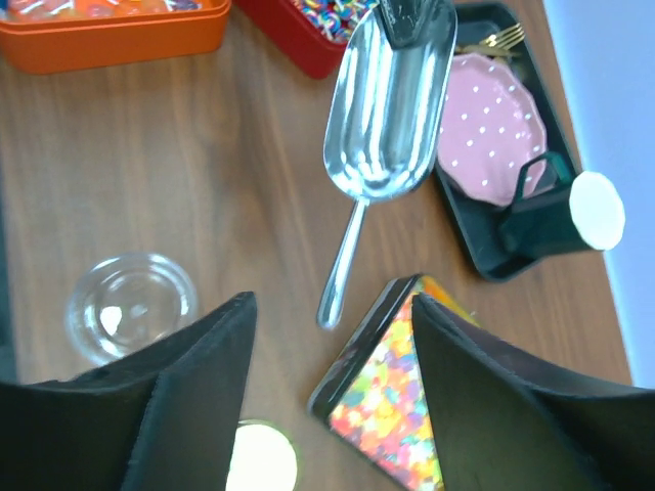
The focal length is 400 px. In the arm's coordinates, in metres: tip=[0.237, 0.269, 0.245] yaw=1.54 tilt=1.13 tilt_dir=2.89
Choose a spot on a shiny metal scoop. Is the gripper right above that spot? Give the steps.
Shiny metal scoop: pixel (390, 91)
Spot straight below the gripper: (223, 320)
Error right in the image ≈ 0.043 m
Error up in the image ≈ 0.110 m
Image right, in the arm's axes = (cos(yaw), sin(yaw)) = (cos(1.54), sin(1.54)) = (0.031, 1.000)
Image up, in the arm's axes = (-sin(yaw), cos(yaw)) = (-1.000, 0.031)
Move = error right × image right + error up × image up = 0.043 × (0.031, 1.000) + 0.110 × (-1.000, 0.031) = (-0.109, 0.046) m
New position = tip + move = (0.237, 0.269) + (-0.109, 0.046) = (0.128, 0.315) m
Length of the move = √((-0.109)² + 0.046²) = 0.118 m
Lined up (within 0.02 m)? 0.118 ≥ 0.02, so no
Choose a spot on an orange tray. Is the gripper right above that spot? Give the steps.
Orange tray: pixel (53, 46)
Spot straight below the gripper: (223, 320)
Error right in the image ≈ -0.145 m
Error up in the image ≈ 0.205 m
Image right, in the arm's axes = (cos(yaw), sin(yaw)) = (cos(1.54), sin(1.54)) = (0.031, 1.000)
Image up, in the arm's axes = (-sin(yaw), cos(yaw)) = (-1.000, 0.031)
Move = error right × image right + error up × image up = -0.145 × (0.031, 1.000) + 0.205 × (-1.000, 0.031) = (-0.209, -0.139) m
New position = tip + move = (0.237, 0.269) + (-0.209, -0.139) = (0.028, 0.130) m
Length of the move = √((-0.209)² + (-0.139)²) = 0.251 m
Lined up (within 0.02 m)? 0.251 ≥ 0.02, so no
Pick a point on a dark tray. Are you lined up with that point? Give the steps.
Dark tray: pixel (474, 217)
Spot straight below the gripper: (223, 320)
Error right in the image ≈ 0.292 m
Error up in the image ≈ 0.128 m
Image right, in the arm's axes = (cos(yaw), sin(yaw)) = (cos(1.54), sin(1.54)) = (0.031, 1.000)
Image up, in the arm's axes = (-sin(yaw), cos(yaw)) = (-1.000, 0.031)
Move = error right × image right + error up × image up = 0.292 × (0.031, 1.000) + 0.128 × (-1.000, 0.031) = (-0.119, 0.296) m
New position = tip + move = (0.237, 0.269) + (-0.119, 0.296) = (0.118, 0.565) m
Length of the move = √((-0.119)² + 0.296²) = 0.319 m
Lined up (within 0.02 m)? 0.319 ≥ 0.02, so no
